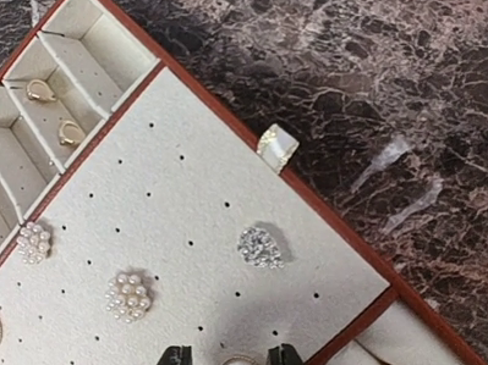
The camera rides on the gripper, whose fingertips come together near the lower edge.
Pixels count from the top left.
<question>Tell me how far into the scene the cream-lined tray at [154, 199] sits, measured from the camera. Measure in inches.</question>
<answer>It's roughly 4.6 inches from the lens.</answer>
<question>Camera view: the cream-lined tray at [154, 199] left or right of the gripper?</question>
<answer>That's left.</answer>
<question>How big a vertical shift, in the gripper frame, aims the gripper at the cream-lined tray at [154, 199], in inches?</question>
<answer>1.0 inches up relative to the gripper axis.</answer>
